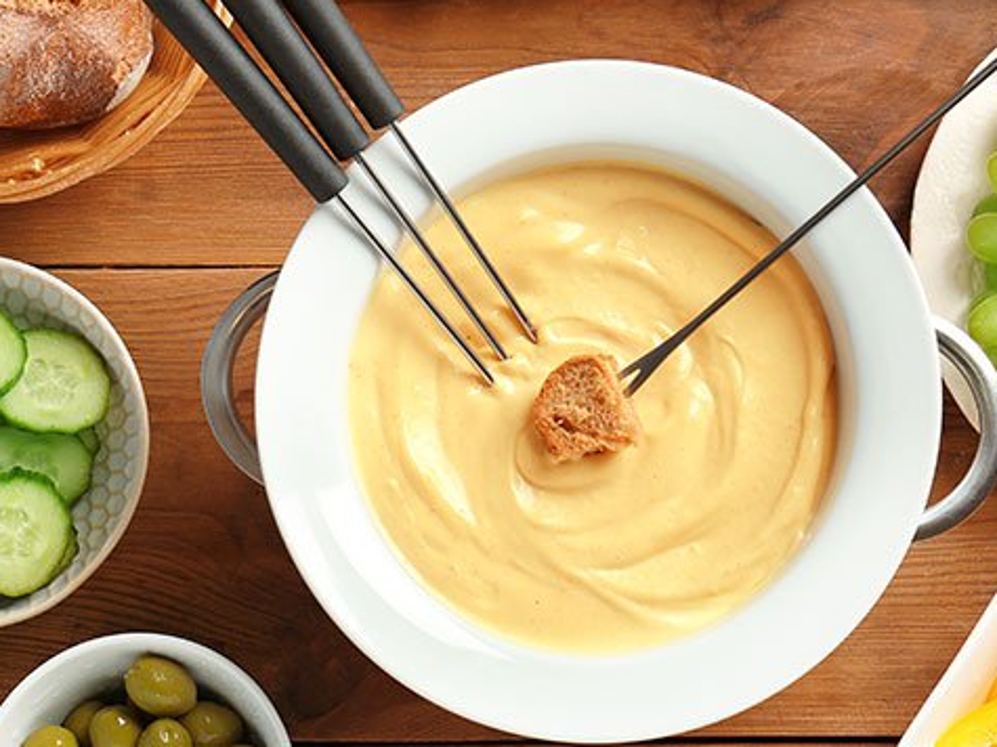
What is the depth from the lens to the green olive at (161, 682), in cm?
83.2
